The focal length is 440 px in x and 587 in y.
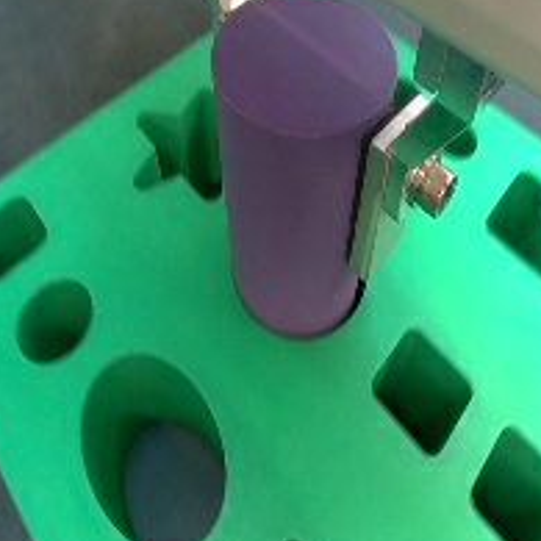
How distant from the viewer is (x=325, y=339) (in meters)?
0.154

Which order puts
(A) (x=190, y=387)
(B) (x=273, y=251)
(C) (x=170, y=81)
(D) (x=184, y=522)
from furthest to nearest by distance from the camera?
(C) (x=170, y=81) → (D) (x=184, y=522) → (A) (x=190, y=387) → (B) (x=273, y=251)

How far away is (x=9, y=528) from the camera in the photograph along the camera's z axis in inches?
6.67

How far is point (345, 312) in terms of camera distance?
6.27 inches

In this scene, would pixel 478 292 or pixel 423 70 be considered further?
pixel 478 292

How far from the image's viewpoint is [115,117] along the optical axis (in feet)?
0.673

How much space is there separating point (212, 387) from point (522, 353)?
4.34 inches

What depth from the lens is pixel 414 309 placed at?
160 millimetres

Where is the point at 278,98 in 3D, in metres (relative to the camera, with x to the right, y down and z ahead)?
(0.002, -0.031, 0.105)

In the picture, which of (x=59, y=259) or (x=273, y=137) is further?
(x=59, y=259)

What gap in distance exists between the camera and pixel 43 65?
245mm

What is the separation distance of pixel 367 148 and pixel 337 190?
0.43 inches

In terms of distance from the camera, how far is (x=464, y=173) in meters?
0.191

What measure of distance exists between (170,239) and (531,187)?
0.161 meters

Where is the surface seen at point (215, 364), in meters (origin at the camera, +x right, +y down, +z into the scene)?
(-0.019, 0.024, 0.150)

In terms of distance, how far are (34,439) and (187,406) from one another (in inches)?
2.08

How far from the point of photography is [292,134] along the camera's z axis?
100mm

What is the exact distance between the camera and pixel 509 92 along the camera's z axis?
11.47 inches

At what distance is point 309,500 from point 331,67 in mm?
93

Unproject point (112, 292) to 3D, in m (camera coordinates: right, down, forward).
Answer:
(-0.059, 0.006, 0.163)

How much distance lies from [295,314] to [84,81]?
0.188 meters

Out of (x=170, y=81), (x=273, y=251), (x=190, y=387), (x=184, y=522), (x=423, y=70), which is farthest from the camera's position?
(x=170, y=81)
